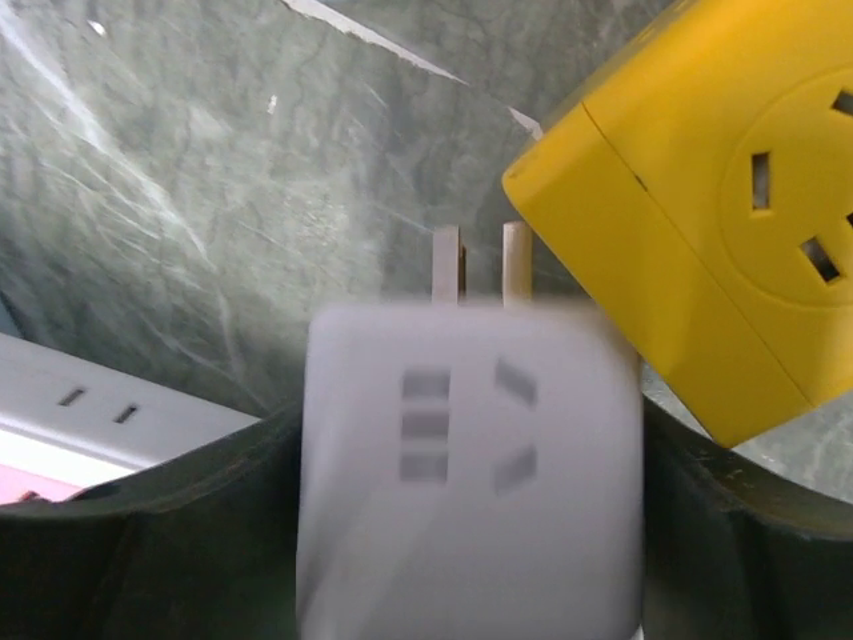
When the yellow cube located at (793,186) is moved to the long white power strip, does it go right or left in the photo? left
Image-space vertical direction needed to move the long white power strip onto the yellow cube located at (793,186): up or down? up
Along the camera's depth axis, is the yellow cube located at (793,186) closer or farther than the long white power strip? closer
